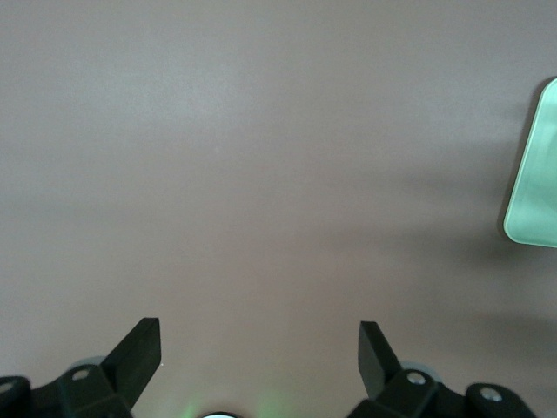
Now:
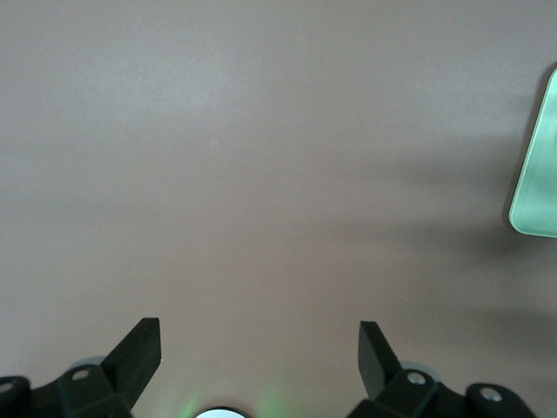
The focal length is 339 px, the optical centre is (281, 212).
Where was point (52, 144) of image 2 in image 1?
[61, 150]
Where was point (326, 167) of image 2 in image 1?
[327, 176]
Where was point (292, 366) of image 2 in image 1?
[292, 371]
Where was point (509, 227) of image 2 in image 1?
[504, 236]
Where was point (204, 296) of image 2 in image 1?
[205, 301]
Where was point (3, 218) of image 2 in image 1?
[11, 221]
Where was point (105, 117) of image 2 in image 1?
[113, 124]
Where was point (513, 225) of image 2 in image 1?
[507, 234]
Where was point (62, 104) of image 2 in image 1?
[72, 112]
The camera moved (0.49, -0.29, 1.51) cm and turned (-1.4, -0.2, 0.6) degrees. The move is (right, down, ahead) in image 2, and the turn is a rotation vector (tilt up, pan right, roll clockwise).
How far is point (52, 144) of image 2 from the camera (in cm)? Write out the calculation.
Match in image 1: (61, 150)
Lens distortion: small
With the camera's turn undone = (61, 150) rotated by (1.4, 0.2, -0.6) degrees = (61, 144)
Parallax in x = 61 - 52 = 9 px, too small to triangulate
Depth by eye: about 55.4 cm
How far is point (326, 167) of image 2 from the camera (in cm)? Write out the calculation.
Match in image 1: (327, 176)
Lens distortion: small
With the camera's turn undone = (327, 176) rotated by (1.4, 0.2, -0.6) degrees = (328, 167)
Parallax in x = 328 - 326 = 2 px, too small to triangulate
Depth by eye: about 54.1 cm
